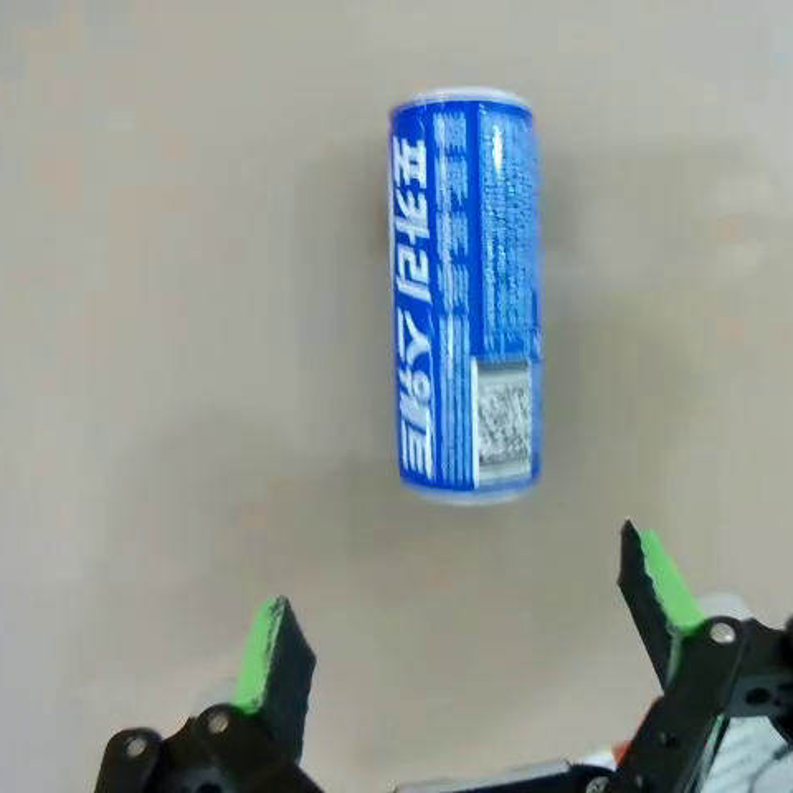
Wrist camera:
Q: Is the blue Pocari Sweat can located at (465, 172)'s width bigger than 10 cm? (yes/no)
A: No
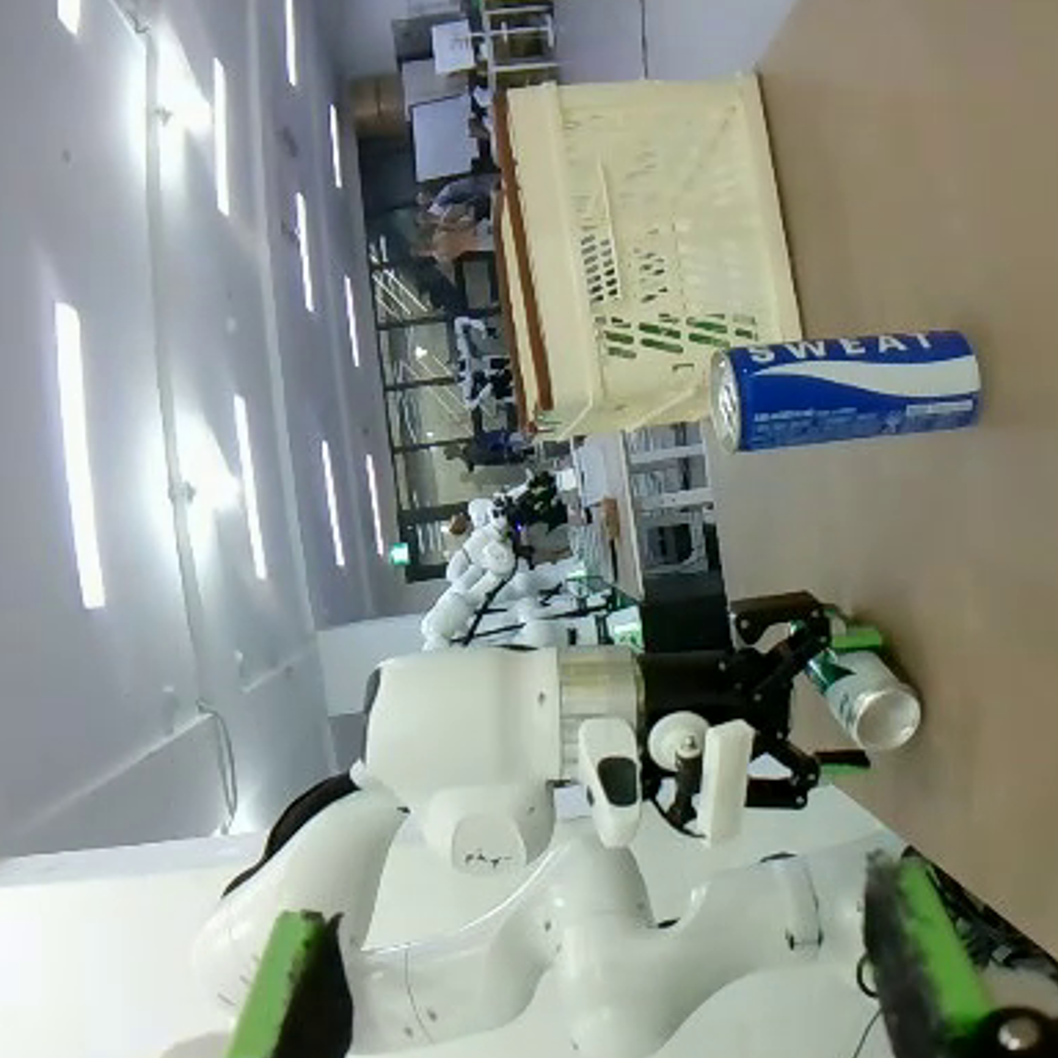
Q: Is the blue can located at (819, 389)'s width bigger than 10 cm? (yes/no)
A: No
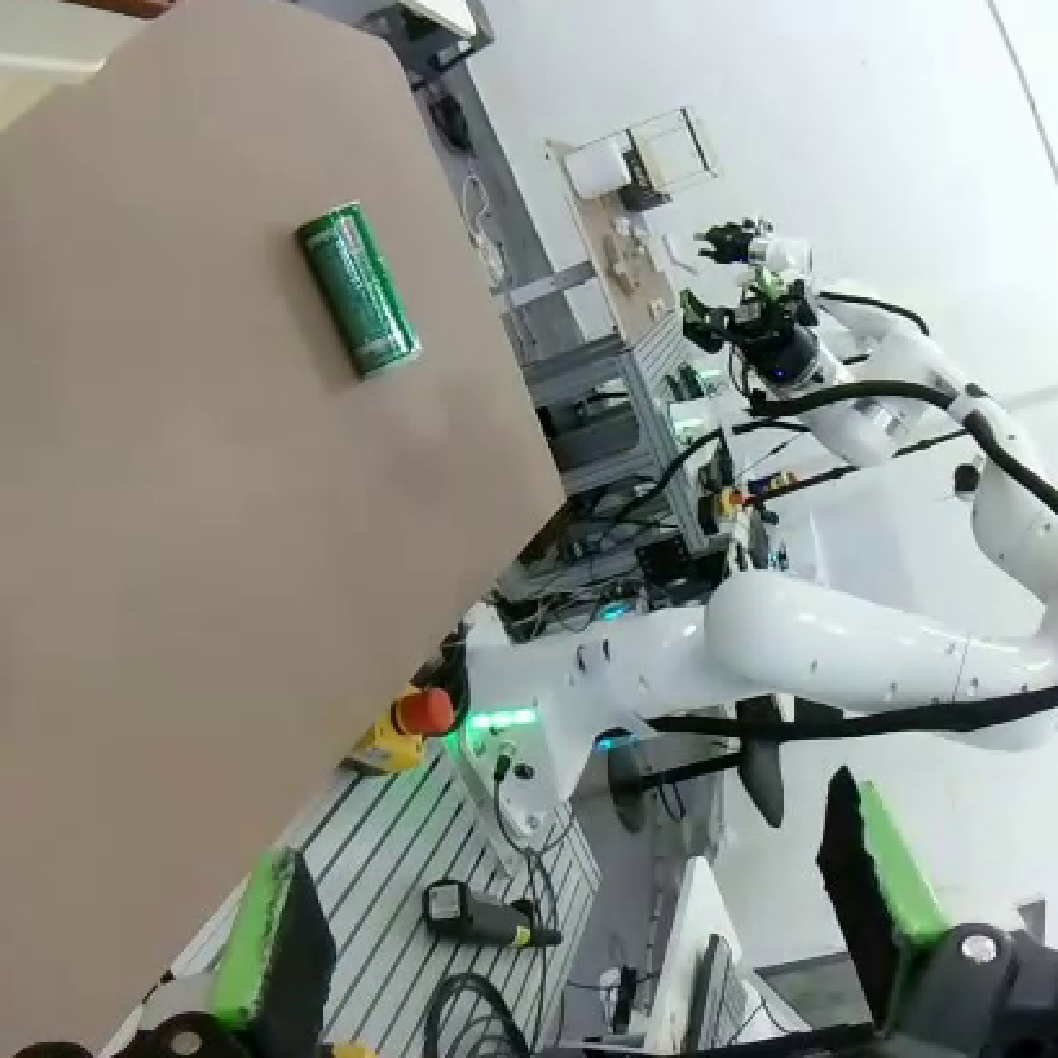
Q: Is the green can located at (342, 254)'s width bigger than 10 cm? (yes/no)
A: No
